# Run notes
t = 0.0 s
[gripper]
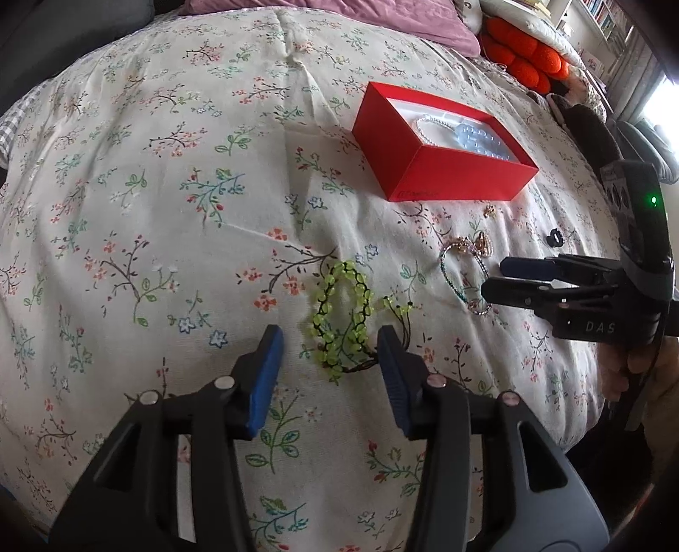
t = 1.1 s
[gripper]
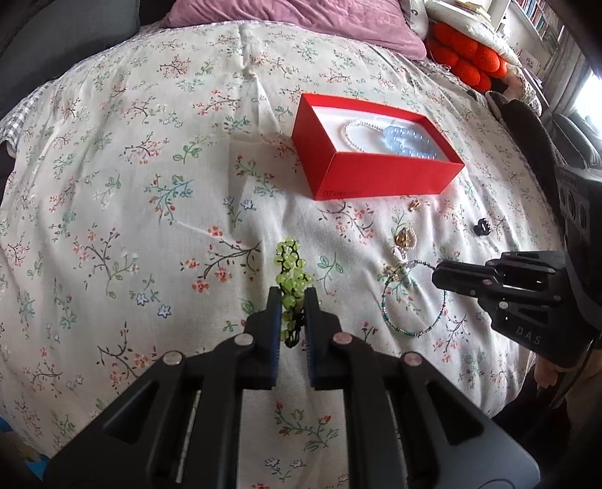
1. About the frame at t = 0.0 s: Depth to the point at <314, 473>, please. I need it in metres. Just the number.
0.098
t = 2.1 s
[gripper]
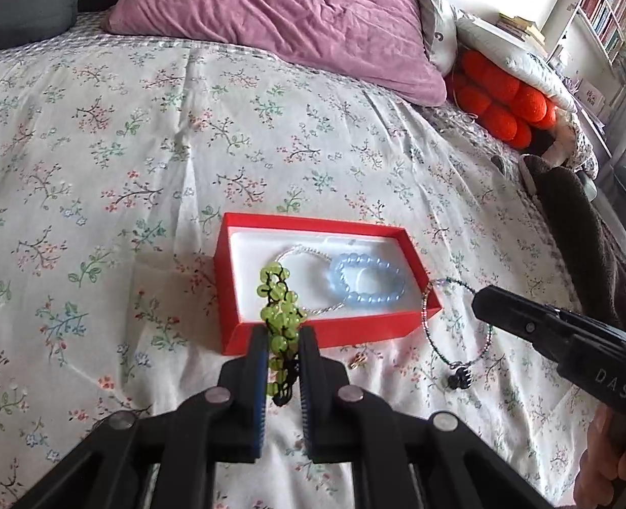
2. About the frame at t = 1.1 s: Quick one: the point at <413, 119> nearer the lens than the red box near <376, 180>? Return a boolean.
false
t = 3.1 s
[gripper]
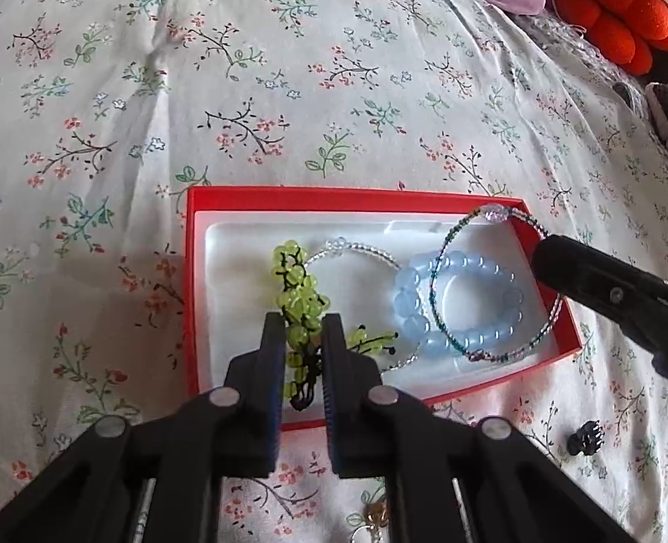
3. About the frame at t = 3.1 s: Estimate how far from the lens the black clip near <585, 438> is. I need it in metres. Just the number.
0.185
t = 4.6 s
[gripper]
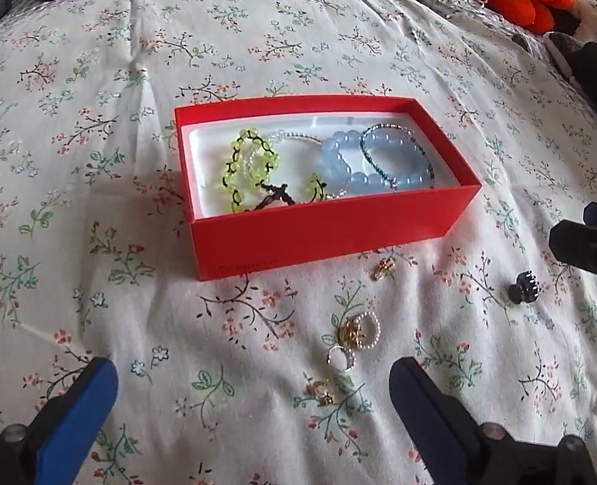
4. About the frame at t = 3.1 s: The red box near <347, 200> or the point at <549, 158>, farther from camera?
point at <549, 158>
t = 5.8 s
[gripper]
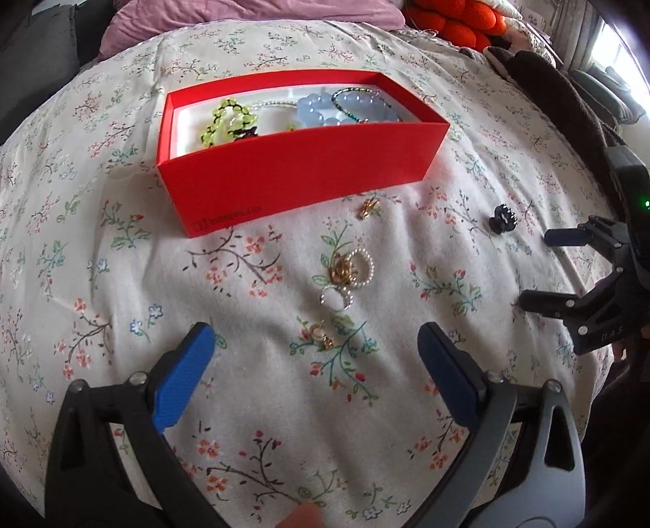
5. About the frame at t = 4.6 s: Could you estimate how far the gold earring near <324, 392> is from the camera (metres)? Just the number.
0.169
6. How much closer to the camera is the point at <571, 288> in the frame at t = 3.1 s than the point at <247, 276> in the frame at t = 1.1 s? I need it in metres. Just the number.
0.045
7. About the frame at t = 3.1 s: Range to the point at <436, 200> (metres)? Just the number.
0.174
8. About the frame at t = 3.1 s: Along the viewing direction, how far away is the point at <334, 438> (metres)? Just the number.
0.075
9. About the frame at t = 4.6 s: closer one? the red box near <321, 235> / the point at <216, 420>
point at <216, 420>
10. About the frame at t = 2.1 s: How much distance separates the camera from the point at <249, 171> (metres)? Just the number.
0.333
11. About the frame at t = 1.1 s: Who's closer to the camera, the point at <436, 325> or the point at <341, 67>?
point at <436, 325>
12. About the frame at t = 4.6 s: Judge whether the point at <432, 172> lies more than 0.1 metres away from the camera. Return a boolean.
true
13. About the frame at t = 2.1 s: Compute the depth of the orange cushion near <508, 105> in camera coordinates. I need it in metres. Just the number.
0.738
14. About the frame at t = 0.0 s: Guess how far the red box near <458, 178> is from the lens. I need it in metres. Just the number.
0.183
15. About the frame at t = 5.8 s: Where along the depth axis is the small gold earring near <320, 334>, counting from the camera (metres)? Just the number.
0.119
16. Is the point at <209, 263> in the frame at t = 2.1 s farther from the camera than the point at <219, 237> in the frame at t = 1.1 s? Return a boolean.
true
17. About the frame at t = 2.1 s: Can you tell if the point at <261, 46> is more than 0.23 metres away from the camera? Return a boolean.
true
